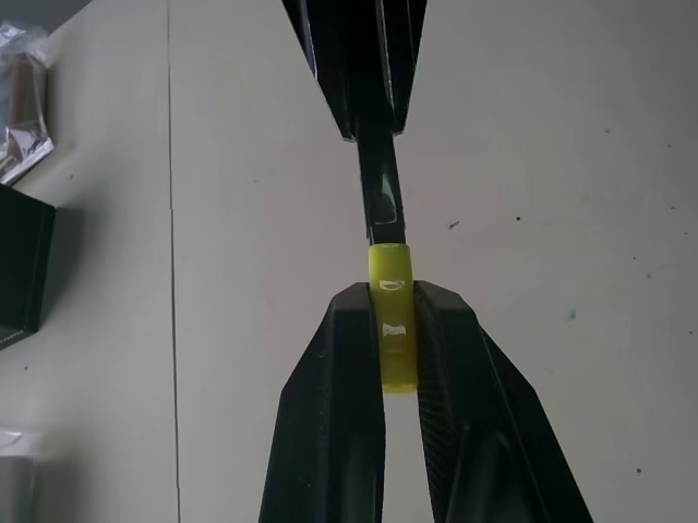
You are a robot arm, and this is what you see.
> Please identify which of the point near (393,316) and the point at (635,275) is nearest the camera. Return JSON.
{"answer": "point near (393,316)"}
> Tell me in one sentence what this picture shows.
It shows a black gripper holding a small yellow piece at the end of a narrow black part, above a pale surface.
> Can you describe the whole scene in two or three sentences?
Two black jaws at the bottom of the view pinch a yellow piece, which meets a narrow black part coming down from the top. Behind them is a pale, speckled surface with a thin dark line running along its left side. At the left edge are a dark box, a shiny clear package and part of another pale object.
> Checking: how far is the point at (570,335) from my camera right now in cm? A rough figure will do. Return JSON.
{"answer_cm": 16}
> How far away from the viewer does the point at (45,462) sit in cm? A rough figure will do. Return JSON.
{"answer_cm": 26}
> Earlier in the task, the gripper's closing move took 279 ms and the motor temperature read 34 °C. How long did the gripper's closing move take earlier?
The closing move took 279 ms.
> Work out how far the point at (10,464) is from the camera's viewpoint. I need it in cm. A rough figure will do. Return JSON.
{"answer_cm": 26}
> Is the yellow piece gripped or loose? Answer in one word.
Gripped
